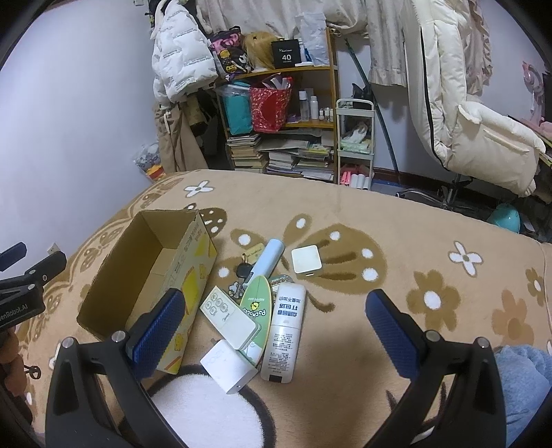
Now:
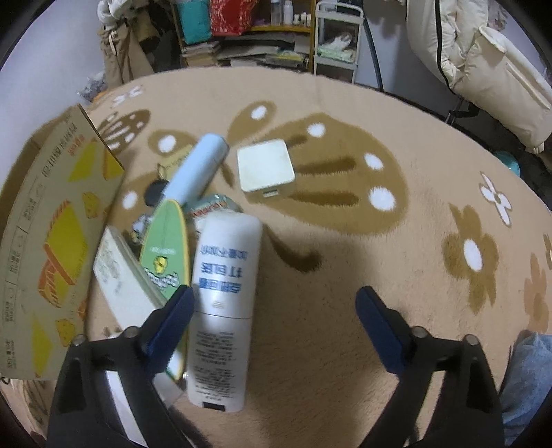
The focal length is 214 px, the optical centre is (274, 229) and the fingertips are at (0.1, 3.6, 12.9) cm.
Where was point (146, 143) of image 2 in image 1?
[229, 236]
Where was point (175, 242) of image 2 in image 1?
[264, 295]
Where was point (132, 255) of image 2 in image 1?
[234, 302]
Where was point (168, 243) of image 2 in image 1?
[260, 295]
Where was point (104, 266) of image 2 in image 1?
[212, 306]
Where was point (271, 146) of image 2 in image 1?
[309, 249]
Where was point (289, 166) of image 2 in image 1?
[319, 261]
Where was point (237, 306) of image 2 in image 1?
[294, 322]
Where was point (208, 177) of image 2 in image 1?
[275, 264]
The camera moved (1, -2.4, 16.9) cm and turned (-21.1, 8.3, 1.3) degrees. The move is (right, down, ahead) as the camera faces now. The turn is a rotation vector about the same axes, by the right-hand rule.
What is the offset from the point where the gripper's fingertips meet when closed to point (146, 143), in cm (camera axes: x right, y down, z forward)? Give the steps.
Match in image 1: (229, 236)
Lens distortion: too large to triangulate
Depth ≈ 22.2 cm
Right of the camera ≈ -16.5 cm
Down from the camera ≈ -11.1 cm
From the fingertips = (right, down, depth) − fingertips = (-16.5, -11.1, 22.2) − (0.1, 3.6, 12.9) = (-16.6, -14.7, 9.3) cm
Would closing now pinch that exact spot? no
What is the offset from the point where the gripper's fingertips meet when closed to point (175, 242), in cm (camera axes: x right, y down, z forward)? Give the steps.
Match in image 1: (264, 295)
Lens distortion: too large to triangulate
Depth ≈ 13.4 cm
Right of the camera ≈ -6.8 cm
Down from the camera ≈ 0.9 cm
From the fingertips = (right, down, depth) − fingertips = (-6.8, 0.9, 13.4) − (0.1, 3.6, 12.9) = (-6.9, -2.7, 0.5) cm
Would closing now pinch that exact spot? no
